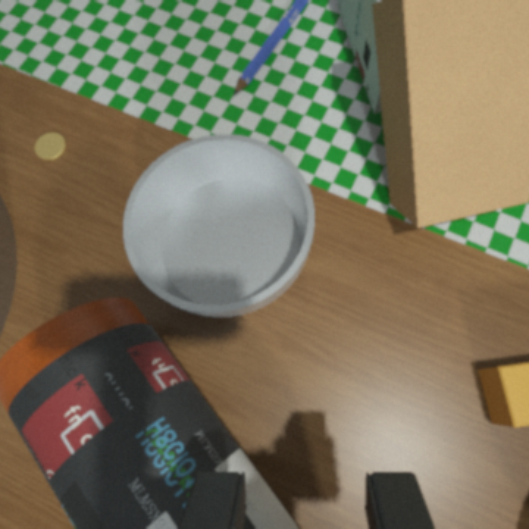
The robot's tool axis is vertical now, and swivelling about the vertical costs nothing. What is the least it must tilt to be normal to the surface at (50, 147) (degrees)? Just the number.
1
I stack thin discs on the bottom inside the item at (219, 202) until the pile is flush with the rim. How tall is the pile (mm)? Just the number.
32
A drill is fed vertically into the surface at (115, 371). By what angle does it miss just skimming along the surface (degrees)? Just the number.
57
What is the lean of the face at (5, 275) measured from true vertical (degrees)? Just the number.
0
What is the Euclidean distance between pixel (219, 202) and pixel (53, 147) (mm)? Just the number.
111
